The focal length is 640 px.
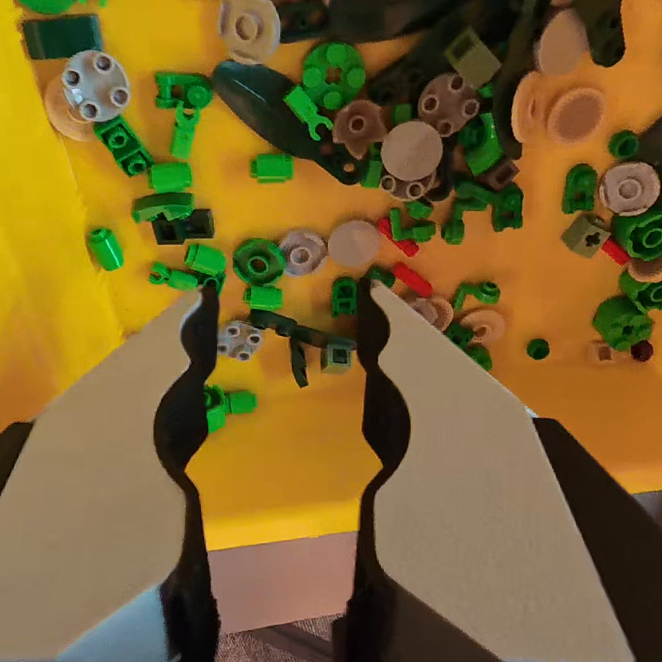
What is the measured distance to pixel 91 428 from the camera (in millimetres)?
90

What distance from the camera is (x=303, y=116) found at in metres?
0.163

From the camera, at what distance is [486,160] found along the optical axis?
0.587 feet

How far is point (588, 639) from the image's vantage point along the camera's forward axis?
0.066 m

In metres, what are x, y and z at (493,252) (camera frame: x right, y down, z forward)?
(0.050, -0.025, 0.207)

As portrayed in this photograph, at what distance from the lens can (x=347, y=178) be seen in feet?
0.583

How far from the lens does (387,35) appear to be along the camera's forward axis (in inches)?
6.27

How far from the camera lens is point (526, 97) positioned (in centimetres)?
16.9

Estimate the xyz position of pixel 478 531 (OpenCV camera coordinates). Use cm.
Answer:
(1.7, 2.4, 7.7)

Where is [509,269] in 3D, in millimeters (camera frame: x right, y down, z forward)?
(57, -20, 212)

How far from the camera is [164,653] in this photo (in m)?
0.071

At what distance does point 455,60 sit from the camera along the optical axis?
6.24 inches
